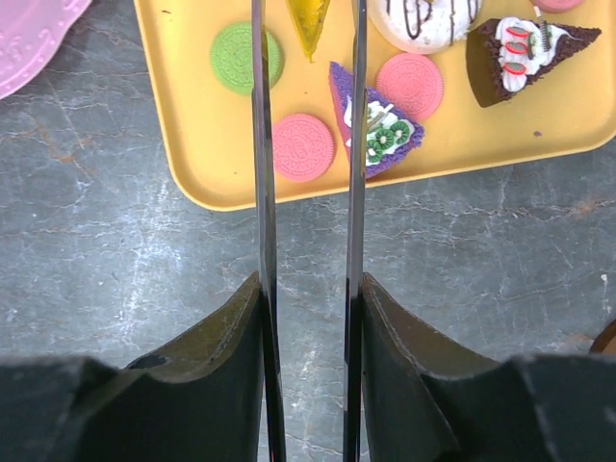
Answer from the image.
> Depth estimate for the point at <115, 355>, please.
[A] 5.6 inches [B] 3.9 inches [C] 8.1 inches [D] 11.8 inches
D
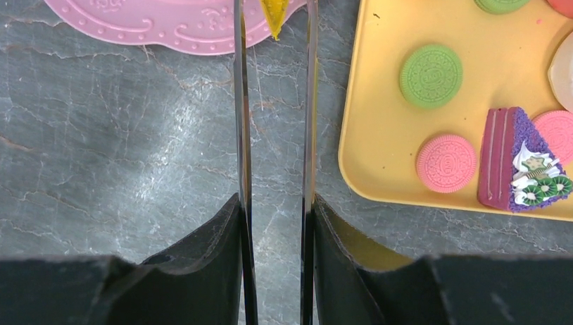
> Depth estimate for the point at <212, 312>, please.
[A] 4.8 inches [B] 2.9 inches [C] 12.6 inches [D] 7.7 inches
B
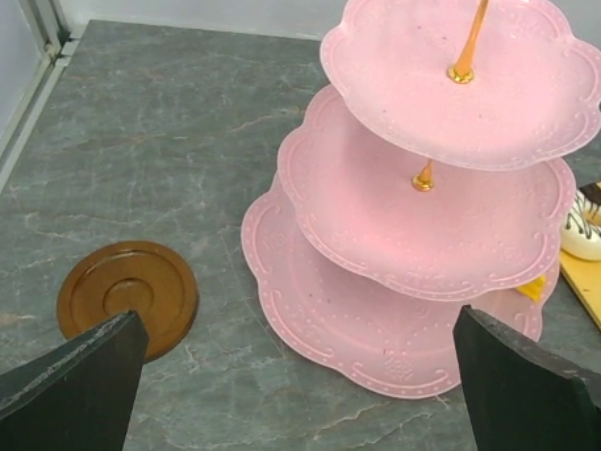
> Depth estimate for the point at <358, 130>, please.
[A] 11.1 inches [B] 7.4 inches [C] 24.7 inches [D] 16.6 inches
D
